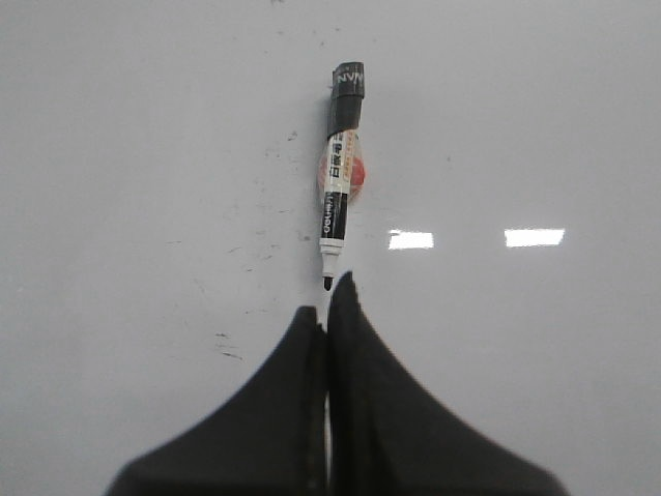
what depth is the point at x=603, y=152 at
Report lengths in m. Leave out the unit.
0.319
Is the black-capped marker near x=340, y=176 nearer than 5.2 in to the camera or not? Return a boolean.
False
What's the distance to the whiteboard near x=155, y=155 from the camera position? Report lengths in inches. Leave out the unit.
13.2
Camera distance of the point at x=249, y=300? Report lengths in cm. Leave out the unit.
32.5
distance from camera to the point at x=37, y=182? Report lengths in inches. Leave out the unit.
13.3
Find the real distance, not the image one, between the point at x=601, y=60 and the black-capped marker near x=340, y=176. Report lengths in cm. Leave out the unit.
18.6
